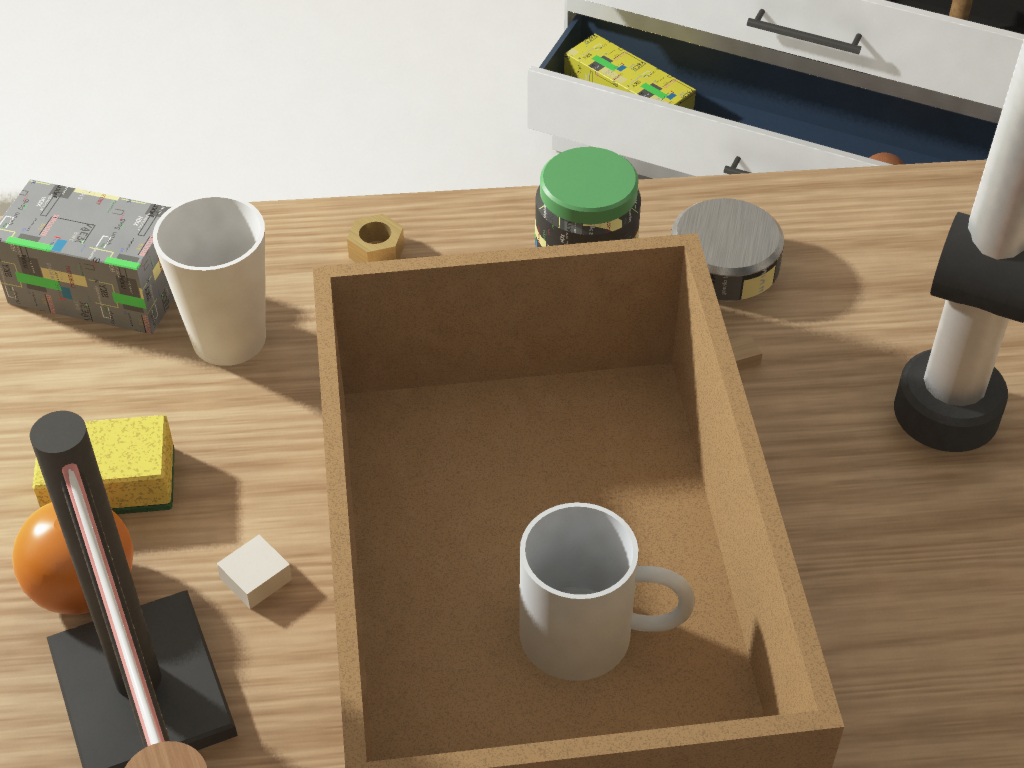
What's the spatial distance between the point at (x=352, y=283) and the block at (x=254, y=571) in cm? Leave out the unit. 20.0
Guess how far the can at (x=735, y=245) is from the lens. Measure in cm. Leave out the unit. 121.4
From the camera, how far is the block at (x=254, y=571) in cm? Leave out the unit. 103.9
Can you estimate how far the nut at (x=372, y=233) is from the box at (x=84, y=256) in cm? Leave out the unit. 22.3
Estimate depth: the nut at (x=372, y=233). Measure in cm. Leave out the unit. 126.2
